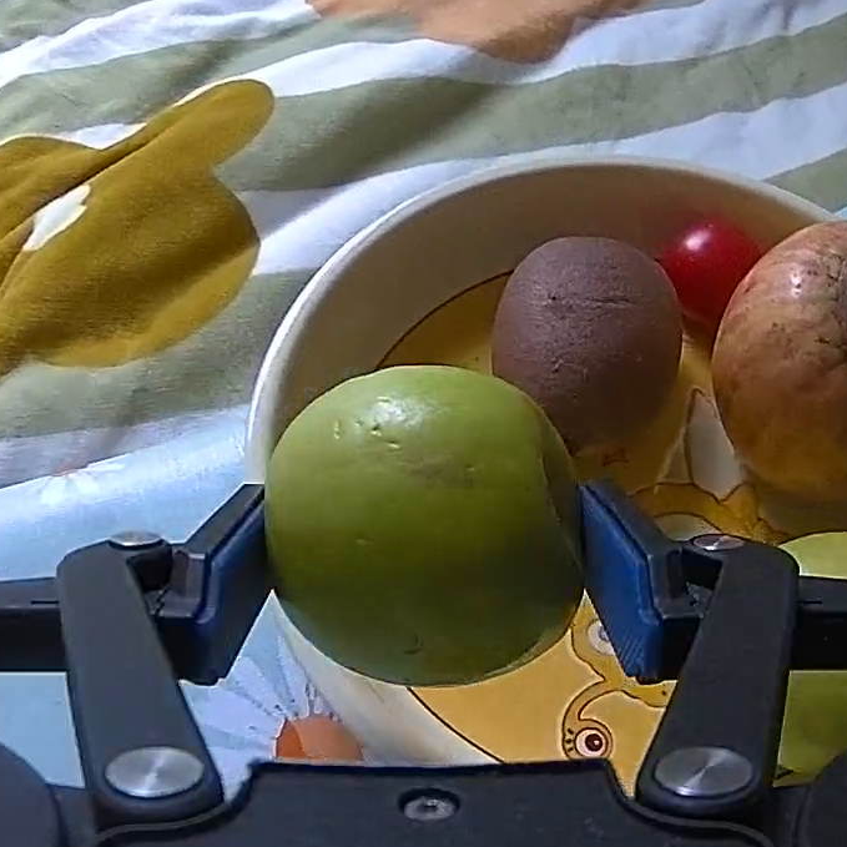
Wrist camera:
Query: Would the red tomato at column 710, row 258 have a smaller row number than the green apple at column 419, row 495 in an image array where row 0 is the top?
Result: Yes
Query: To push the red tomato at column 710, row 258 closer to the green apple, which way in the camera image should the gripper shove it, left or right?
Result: Left
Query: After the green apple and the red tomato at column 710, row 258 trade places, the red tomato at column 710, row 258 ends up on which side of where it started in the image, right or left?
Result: Left
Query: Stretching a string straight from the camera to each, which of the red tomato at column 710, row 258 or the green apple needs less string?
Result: The green apple
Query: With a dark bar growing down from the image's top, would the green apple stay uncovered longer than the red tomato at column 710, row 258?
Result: Yes
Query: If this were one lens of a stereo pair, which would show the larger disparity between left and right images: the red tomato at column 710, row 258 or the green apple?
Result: The green apple
